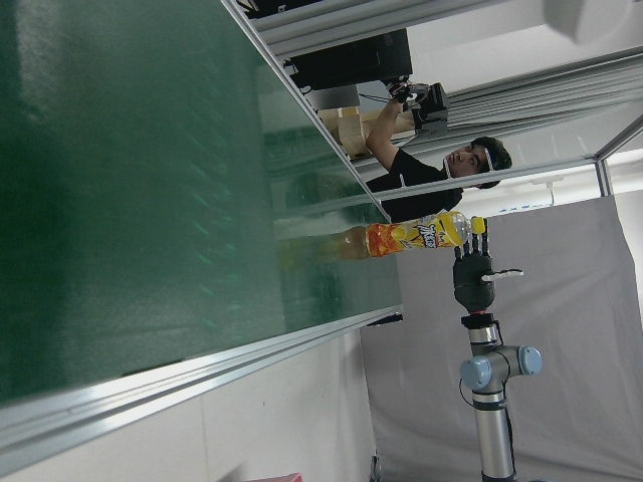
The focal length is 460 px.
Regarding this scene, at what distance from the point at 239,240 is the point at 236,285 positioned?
31 millimetres

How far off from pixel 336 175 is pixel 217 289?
46.2 centimetres

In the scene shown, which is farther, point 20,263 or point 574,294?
point 574,294

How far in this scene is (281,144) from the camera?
1.423ft

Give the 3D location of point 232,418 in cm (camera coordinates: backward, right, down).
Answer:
(-68.8, -13.4, 26.3)

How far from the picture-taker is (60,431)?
0.497 feet

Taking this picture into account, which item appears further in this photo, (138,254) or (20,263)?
(138,254)

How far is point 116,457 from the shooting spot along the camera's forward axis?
45.0 centimetres

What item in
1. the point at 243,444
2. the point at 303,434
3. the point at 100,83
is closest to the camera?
the point at 100,83

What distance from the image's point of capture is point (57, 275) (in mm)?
156

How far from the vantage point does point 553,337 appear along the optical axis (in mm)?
1548

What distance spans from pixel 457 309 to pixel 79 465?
1406 millimetres

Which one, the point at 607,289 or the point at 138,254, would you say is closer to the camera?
the point at 138,254

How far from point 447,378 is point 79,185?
1623 millimetres

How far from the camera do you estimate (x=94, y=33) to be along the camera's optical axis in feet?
0.629

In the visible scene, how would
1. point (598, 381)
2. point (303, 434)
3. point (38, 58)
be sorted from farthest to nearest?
point (598, 381), point (303, 434), point (38, 58)

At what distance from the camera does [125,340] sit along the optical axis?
0.602 feet

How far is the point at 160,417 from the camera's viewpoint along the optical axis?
0.526 metres

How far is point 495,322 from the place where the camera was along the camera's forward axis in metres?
1.279

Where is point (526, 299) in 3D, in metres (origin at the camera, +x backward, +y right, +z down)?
(-1.580, 0.695, 0.201)

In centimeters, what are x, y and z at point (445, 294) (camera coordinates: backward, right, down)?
(-164.6, 43.5, 19.2)

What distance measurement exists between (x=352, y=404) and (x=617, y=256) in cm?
98.9

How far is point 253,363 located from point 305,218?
21.0 cm
